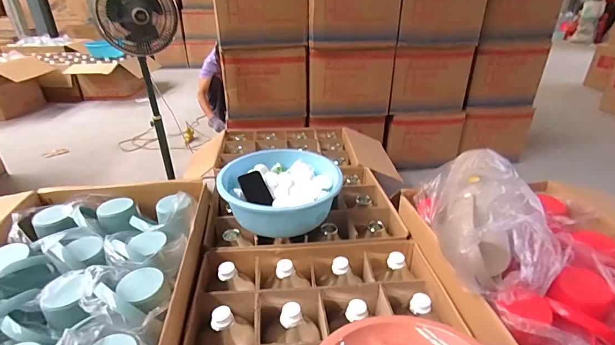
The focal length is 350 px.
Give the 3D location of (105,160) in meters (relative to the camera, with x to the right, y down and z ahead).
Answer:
(-1.220, -0.071, 2.137)

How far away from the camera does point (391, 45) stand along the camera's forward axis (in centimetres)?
165.8

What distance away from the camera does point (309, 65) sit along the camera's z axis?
170.5 cm

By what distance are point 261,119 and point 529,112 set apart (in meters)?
1.43

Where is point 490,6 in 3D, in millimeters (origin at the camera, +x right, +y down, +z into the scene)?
(857, -775, 1645)

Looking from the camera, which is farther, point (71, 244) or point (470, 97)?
point (470, 97)

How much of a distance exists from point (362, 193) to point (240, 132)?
0.72m

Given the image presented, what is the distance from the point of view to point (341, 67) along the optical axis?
170.5 cm

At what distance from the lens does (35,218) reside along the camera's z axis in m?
0.96

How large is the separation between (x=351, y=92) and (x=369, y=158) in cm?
40.7

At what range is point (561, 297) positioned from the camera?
749 millimetres

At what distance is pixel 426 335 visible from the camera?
0.991 ft

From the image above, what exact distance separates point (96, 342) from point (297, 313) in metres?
0.38

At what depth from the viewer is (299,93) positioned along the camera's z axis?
178.7 cm

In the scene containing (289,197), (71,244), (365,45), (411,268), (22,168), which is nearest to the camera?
(71,244)

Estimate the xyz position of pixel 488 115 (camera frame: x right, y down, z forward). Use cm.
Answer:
(96.8, -30.4, 187.6)

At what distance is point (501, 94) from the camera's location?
6.039 ft

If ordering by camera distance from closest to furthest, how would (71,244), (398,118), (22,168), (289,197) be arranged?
(71,244), (289,197), (398,118), (22,168)

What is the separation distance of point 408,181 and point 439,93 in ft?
1.59

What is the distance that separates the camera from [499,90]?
5.939 feet

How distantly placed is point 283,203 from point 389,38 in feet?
3.40

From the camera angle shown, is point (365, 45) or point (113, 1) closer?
point (113, 1)

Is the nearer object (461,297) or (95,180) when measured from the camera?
(461,297)
